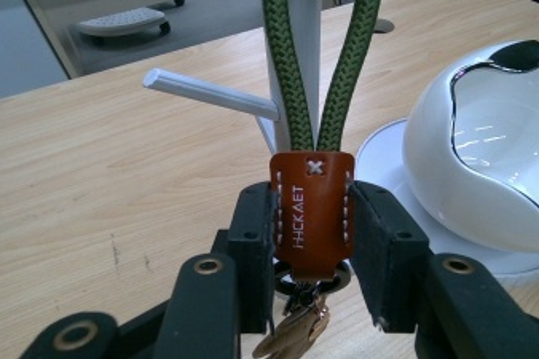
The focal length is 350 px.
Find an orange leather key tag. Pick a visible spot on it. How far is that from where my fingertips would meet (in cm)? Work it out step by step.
Where the fingertips would meet: at (307, 214), depth ~ 11.4 cm
Orange leather key tag: at (311, 174), depth ~ 9.4 cm
Forward = object depth - fingertip depth = 9.4 - 11.4 = -2.0 cm
Right of the fingertips ~ 0.0 cm
Down from the fingertips ~ -1.2 cm
Total distance = sqrt(forward**2 + right**2 + down**2) = sqrt((-2.0)**2 + 0.0**2 + (-1.2)**2) = 2.3 cm
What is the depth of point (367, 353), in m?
0.20
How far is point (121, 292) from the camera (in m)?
0.23
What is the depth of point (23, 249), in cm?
25.8
